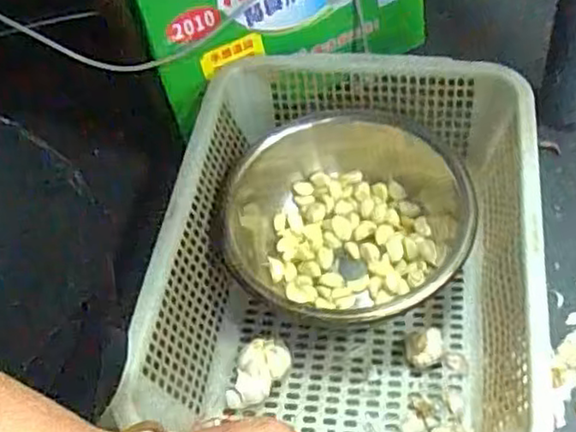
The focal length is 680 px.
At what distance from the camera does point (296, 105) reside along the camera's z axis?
849 mm

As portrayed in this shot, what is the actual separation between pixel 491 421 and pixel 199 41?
524 millimetres

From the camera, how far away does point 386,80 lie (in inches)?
31.78

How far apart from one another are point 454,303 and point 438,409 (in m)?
0.125

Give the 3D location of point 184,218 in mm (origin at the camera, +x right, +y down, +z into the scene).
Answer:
(-106, 3, 716)

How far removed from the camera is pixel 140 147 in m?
0.852

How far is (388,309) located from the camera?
0.649 metres

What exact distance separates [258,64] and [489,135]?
0.292 metres

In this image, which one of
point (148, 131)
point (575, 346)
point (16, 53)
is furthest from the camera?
point (148, 131)

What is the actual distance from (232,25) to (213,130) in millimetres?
127

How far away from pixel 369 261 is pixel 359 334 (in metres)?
0.090

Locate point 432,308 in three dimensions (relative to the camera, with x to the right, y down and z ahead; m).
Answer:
(0.163, 0.104, 0.749)

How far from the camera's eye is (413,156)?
912 mm

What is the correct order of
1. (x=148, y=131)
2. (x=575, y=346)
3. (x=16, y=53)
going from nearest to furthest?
(x=575, y=346) → (x=16, y=53) → (x=148, y=131)

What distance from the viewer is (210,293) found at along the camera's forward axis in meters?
0.740

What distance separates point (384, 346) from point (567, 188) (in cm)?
30.9

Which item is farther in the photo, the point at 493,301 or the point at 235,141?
the point at 235,141

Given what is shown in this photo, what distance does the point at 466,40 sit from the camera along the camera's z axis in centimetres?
113.8

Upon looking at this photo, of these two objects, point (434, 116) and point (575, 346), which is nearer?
point (575, 346)

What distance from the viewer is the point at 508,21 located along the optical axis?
110.6cm

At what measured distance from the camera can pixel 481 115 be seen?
807 millimetres

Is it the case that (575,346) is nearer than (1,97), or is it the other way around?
(575,346)

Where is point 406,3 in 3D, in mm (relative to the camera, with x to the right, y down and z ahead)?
(161, -287, 906)
